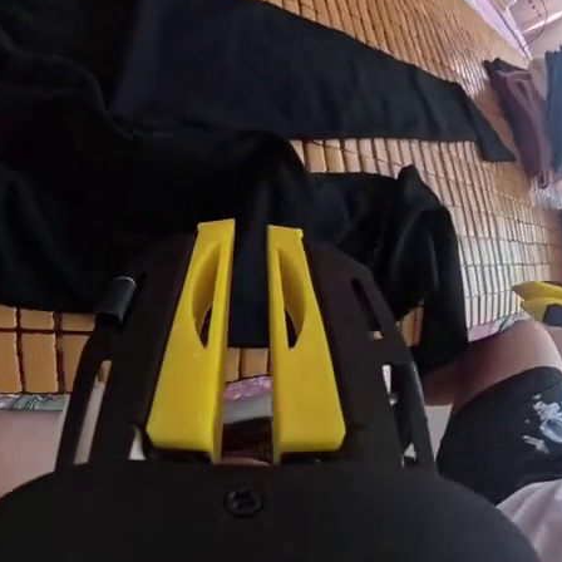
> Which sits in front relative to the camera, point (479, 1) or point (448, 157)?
point (448, 157)
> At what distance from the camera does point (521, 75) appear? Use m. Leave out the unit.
0.546
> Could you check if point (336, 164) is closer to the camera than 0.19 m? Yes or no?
no
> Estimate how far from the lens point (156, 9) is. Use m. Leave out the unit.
0.204
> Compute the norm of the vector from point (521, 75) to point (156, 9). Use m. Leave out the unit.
0.714
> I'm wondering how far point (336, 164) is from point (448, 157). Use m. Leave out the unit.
0.218
